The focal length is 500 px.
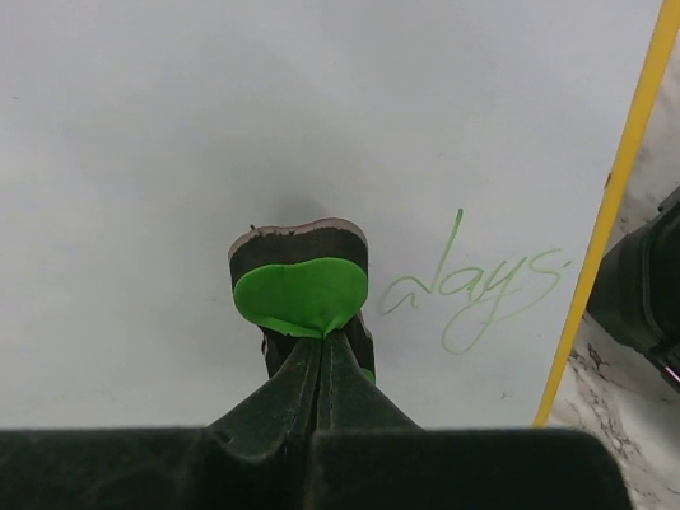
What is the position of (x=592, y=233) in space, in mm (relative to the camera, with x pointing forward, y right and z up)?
(189, 97, 8)

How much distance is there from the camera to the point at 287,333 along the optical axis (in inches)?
5.61

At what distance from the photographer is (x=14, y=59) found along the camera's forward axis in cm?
14.7

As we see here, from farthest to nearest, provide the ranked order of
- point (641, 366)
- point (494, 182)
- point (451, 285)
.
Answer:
1. point (641, 366)
2. point (451, 285)
3. point (494, 182)

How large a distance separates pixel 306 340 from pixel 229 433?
0.194 feet

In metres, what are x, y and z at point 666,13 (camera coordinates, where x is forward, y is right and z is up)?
(0.143, 0.093, 0.069)

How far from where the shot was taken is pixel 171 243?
0.633 ft

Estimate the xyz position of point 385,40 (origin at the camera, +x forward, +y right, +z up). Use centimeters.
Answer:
(14.7, 1.3, 6.2)

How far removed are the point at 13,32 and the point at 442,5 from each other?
12.1cm

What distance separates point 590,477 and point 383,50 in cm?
13.9

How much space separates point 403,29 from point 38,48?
0.343ft

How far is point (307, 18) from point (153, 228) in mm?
95

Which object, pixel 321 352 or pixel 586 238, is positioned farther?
pixel 586 238

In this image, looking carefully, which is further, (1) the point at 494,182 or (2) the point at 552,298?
(2) the point at 552,298

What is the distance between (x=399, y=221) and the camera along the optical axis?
0.185m

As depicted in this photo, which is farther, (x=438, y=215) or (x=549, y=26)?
(x=438, y=215)

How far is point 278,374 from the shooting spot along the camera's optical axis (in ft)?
0.352

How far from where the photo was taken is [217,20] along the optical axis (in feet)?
0.468

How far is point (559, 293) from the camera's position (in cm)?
20.7

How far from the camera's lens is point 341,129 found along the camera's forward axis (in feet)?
0.535

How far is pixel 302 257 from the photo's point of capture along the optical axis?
0.135m

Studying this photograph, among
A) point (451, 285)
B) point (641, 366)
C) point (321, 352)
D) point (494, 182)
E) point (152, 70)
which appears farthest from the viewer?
point (641, 366)

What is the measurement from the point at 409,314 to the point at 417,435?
18.5cm
